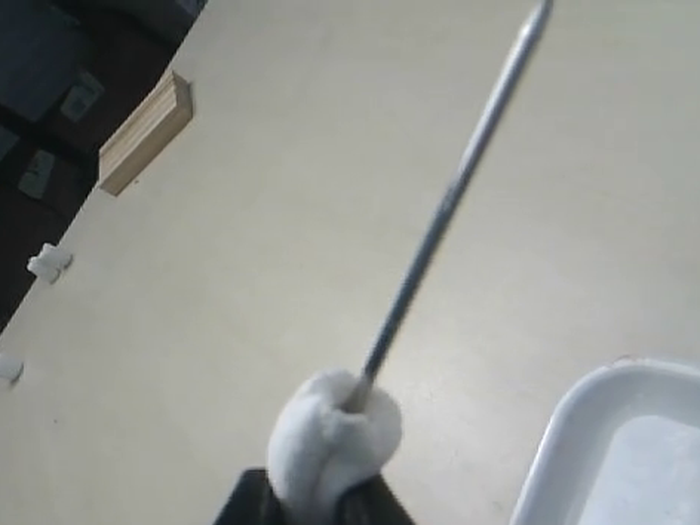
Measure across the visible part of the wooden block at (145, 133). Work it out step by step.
Physical size ≈ 12.0 cm
Opposite edges: (99, 188), (188, 83)
Size in the image = √((188 − 99)² + (188 − 83)²) = 138 px
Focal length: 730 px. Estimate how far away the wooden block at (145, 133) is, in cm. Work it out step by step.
Distance from the camera = focal length × physical size ÷ size in the image = 730 × 12.0 ÷ 138 = 63.5 cm
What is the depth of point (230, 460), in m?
0.393
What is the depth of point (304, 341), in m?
0.392
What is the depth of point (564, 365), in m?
0.279
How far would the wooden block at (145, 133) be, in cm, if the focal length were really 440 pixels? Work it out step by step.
Distance from the camera = focal length × physical size ÷ size in the image = 440 × 12.0 ÷ 138 = 38.3 cm
